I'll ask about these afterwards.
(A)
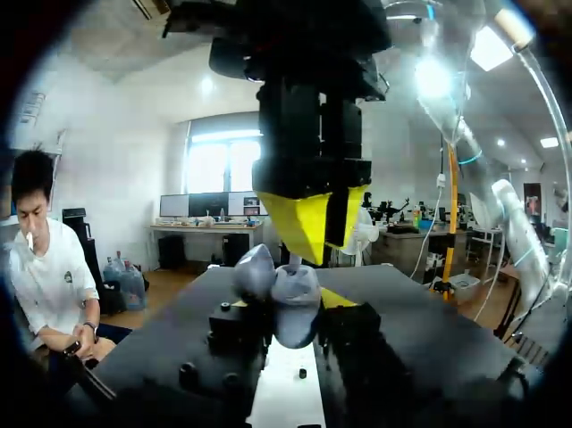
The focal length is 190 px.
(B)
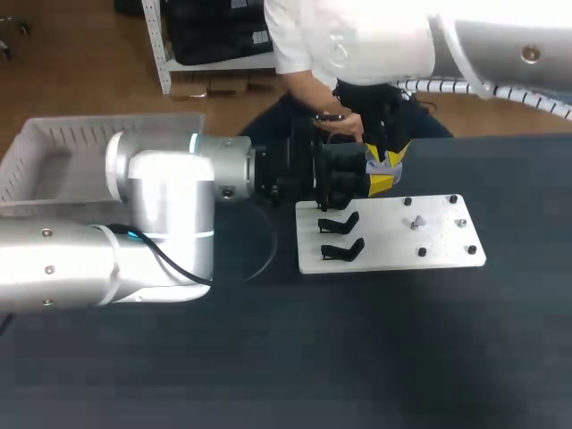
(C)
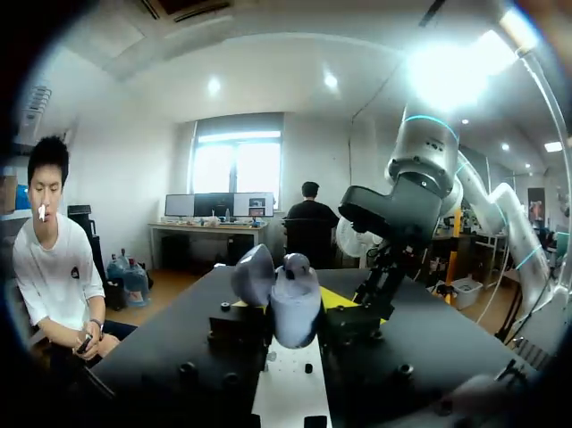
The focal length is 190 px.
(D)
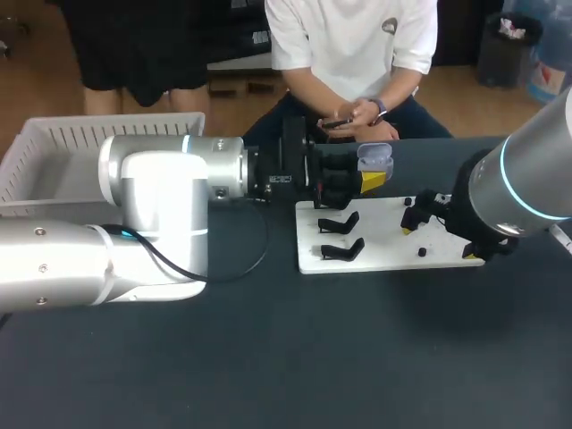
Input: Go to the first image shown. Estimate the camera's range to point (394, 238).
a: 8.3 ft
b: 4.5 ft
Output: b
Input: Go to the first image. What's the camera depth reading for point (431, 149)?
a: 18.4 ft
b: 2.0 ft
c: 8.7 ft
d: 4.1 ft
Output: c
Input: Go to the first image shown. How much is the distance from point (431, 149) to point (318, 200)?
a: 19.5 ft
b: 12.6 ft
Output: b
